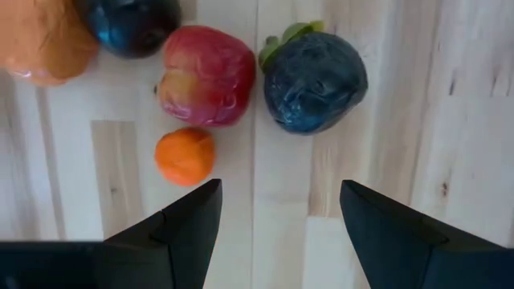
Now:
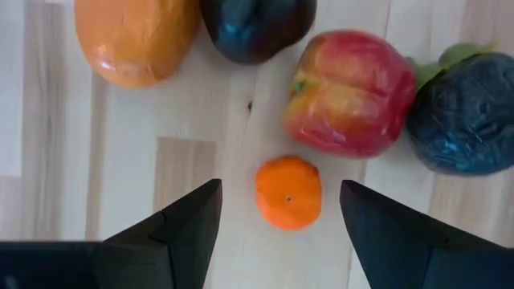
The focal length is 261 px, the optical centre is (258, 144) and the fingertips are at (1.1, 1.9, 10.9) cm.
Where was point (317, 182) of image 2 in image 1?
[200, 147]
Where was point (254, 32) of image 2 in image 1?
[124, 35]
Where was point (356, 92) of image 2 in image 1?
[190, 77]
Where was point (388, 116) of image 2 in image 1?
[220, 92]
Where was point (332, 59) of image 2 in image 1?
[172, 53]
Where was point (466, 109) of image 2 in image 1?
[280, 82]
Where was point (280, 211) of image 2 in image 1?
[173, 172]
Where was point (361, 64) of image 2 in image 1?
[191, 55]
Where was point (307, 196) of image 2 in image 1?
[191, 158]
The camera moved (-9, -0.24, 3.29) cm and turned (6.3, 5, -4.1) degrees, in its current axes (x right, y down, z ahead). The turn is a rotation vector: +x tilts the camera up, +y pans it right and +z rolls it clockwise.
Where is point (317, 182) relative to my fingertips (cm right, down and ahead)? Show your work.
Same point in image 1: (200, 147)
Lens distortion: small
Corrected for the turn = (200, 147) rotated by (-6.3, -5, 4.1) degrees = (174, 171)
Parallax in x = 174 - 317 = -143 px
Pixels from centre = 174 - 258 = -84 px
Depth = (focal length × move right - pixels from centre × move ahead) / parallax = (261 × (-9) - (-84) × 3.29) / (-143) = (-2349 - (-276.36)) / (-143) = -2072.64 / (-143) = 14.5 cm
Right of the camera = (x - centre x) × depth / focal length = (317 - 258) × 14.5 / 261 = 3.3 cm
Down from the camera = (y - centre y) × depth / focal length = (182 - 144) × 14.5 / 261 = 2.1 cm
Offset = (right, down, depth) - fingertips = (3.3, 2.1, 14.5) - (1.1, 1.9, 10.9) = (2.2, 0.2, 3.6) cm
Between the fingers? no
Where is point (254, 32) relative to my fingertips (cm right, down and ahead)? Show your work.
Same point in image 1: (124, 35)
Lens distortion: small
Corrected for the turn = (124, 35) rotated by (-6.3, -5, 4.1) degrees = (108, 53)
Parallax in x = 108 - 254 = -146 px
Pixels from centre = 108 - 258 = -150 px
Depth = (focal length × move right - pixels from centre × move ahead) / parallax = (261 × (-9) - (-150) × 3.29) / (-146) = (-2349 - (-493.5)) / (-146) = -1855.5 / (-146) = 12.7 cm
Right of the camera = (x - centre x) × depth / focal length = (254 - 258) × 12.7 / 261 = -0.2 cm
Down from the camera = (y - centre y) × depth / focal length = (32 - 144) × 12.7 / 261 = -5.4 cm
Offset = (right, down, depth) - fingertips = (-0.2, -5.4, 12.7) - (1.1, 1.9, 10.9) = (-1.3, -7.3, 1.8) cm
Between the fingers? no
